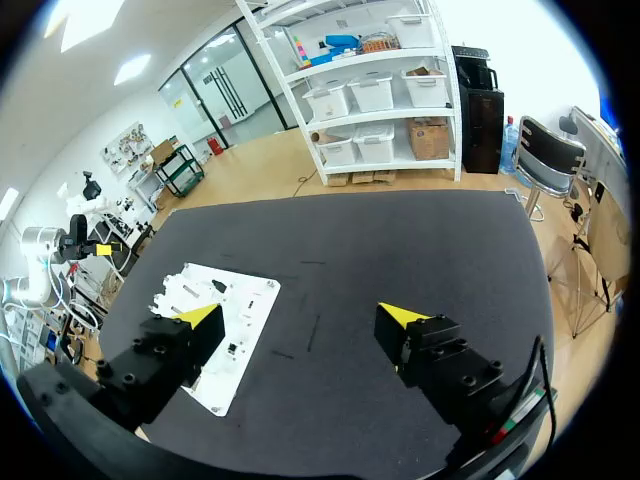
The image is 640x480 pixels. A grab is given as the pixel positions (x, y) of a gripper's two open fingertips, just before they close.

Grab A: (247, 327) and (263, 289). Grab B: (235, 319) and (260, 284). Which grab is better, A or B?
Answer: A

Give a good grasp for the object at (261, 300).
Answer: [[244, 322], [272, 294]]

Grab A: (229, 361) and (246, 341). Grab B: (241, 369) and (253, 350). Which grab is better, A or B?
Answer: A

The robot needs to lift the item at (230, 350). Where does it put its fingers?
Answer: [[231, 360], [244, 342]]

